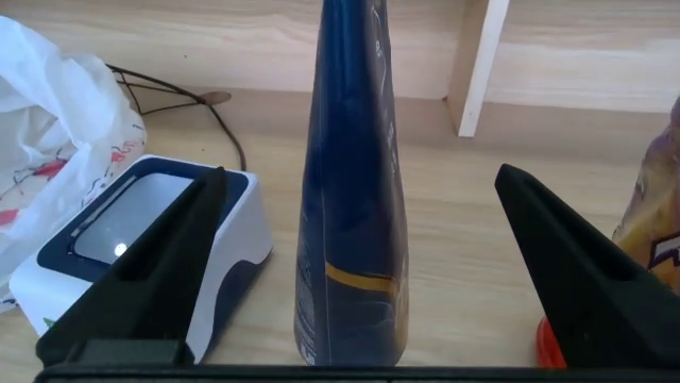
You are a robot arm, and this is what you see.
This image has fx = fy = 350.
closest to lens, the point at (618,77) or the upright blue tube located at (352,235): the upright blue tube located at (352,235)
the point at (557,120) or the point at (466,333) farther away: the point at (557,120)
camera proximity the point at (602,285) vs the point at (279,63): the point at (602,285)
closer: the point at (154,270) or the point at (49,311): the point at (154,270)
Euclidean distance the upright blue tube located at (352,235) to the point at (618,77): 47 centimetres
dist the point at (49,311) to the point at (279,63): 40 centimetres
